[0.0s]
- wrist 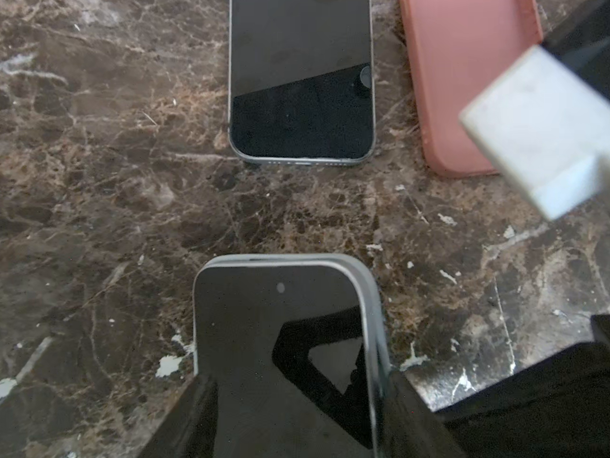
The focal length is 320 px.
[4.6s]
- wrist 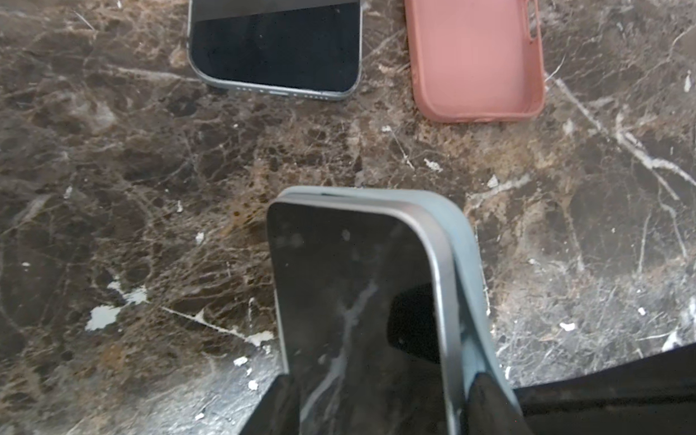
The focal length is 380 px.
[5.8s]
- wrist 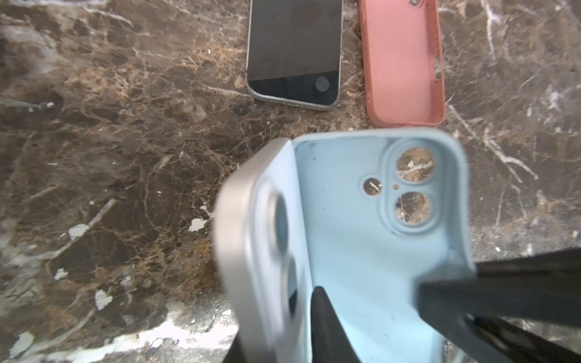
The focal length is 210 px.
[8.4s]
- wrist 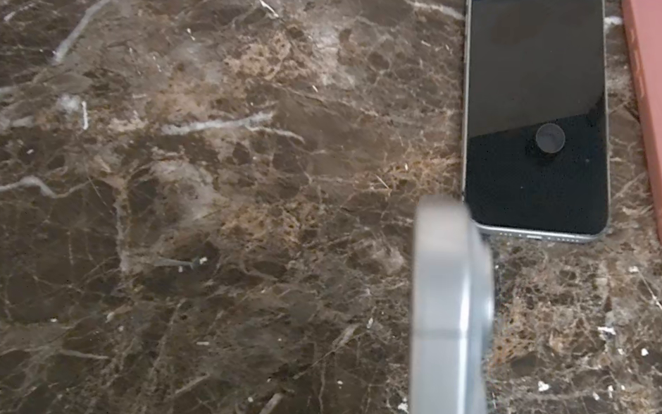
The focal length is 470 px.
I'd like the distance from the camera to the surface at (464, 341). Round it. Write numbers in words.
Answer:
Six centimetres.
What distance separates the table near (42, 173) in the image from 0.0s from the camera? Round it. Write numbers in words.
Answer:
Fourteen centimetres.
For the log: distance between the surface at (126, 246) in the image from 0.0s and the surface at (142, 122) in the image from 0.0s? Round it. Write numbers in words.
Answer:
Five centimetres.
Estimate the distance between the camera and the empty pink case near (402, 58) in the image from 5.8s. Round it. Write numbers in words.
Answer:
Nineteen centimetres.
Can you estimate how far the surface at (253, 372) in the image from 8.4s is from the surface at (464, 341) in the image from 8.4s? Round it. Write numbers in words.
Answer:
Fifteen centimetres.
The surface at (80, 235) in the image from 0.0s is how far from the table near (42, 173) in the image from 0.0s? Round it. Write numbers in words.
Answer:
Three centimetres.
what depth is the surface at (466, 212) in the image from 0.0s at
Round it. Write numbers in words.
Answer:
Seventeen centimetres.
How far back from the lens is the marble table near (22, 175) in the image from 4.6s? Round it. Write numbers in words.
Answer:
Fourteen centimetres.
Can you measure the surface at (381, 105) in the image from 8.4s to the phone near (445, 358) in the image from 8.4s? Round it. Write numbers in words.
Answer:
Nineteen centimetres.
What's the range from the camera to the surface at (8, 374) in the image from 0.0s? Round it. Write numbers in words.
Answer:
Thirteen centimetres.
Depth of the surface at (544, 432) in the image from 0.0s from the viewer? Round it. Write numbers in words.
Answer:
Eight centimetres.
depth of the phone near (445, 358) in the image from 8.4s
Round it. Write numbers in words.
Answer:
Six centimetres.
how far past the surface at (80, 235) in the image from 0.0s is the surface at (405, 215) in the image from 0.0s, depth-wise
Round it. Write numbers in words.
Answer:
Three centimetres.
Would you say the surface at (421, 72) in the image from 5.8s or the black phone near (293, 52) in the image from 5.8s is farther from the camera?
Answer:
The surface at (421, 72) in the image from 5.8s.
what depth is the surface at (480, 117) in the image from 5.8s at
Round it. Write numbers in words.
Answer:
Twenty-one centimetres.
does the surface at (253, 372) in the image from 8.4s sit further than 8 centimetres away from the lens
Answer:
Yep.
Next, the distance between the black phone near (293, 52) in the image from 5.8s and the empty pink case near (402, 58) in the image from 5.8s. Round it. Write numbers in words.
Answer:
Ten centimetres.
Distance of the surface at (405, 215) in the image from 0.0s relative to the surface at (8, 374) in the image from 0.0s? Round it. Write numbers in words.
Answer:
Eighteen centimetres.
